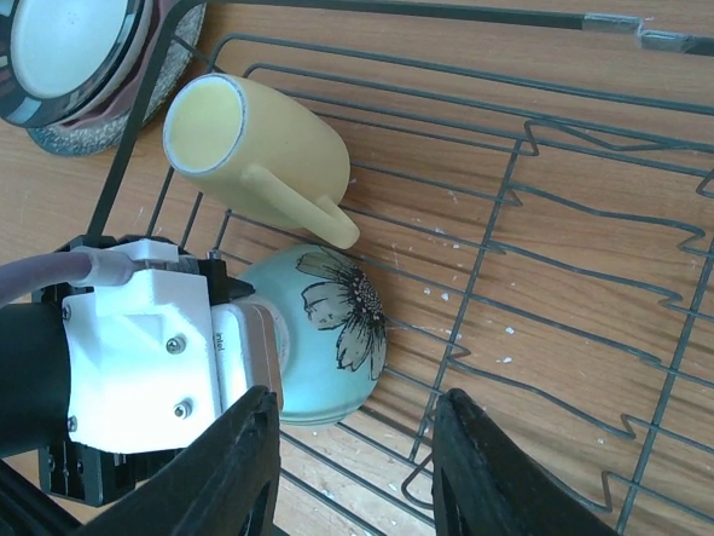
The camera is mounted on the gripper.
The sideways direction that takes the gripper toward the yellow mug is left.
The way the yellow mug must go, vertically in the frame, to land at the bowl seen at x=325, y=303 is down.
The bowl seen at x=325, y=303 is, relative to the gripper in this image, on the left.
